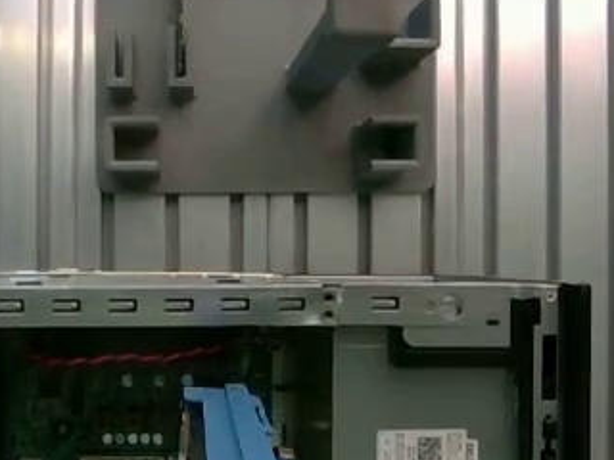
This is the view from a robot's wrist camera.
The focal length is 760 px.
- For the spot at (x=580, y=20) and the spot at (x=471, y=424), how much farther from the camera is the first? Use a full sentence.
- Behind the spot at (x=471, y=424), at a greater camera distance, sits the spot at (x=580, y=20), by 0.187m.
- distance camera the spot at (x=534, y=296)
Use a full sentence.
- The distance between the lens and the spot at (x=534, y=296) is 0.323m.
- Estimate depth: the spot at (x=41, y=188). Use a full sentence.
- The spot at (x=41, y=188) appears at a camera distance of 0.447m.
- Camera-to-spot at (x=213, y=23) range? Use a full sentence.
- The z-distance from the camera to the spot at (x=213, y=23) is 0.461m.
- Is the gap between the camera and the spot at (x=586, y=229) smaller than 0.3m? Write 1 for yes and 0 for no.
- 0
- Give the 3D distance separating the spot at (x=41, y=188) and the spot at (x=213, y=23). Use a full sentence.
- The vector from the spot at (x=41, y=188) to the spot at (x=213, y=23) has a length of 0.145m.
- Range to the spot at (x=142, y=372)? Use a full sentence.
- The spot at (x=142, y=372) sits 0.440m from the camera.
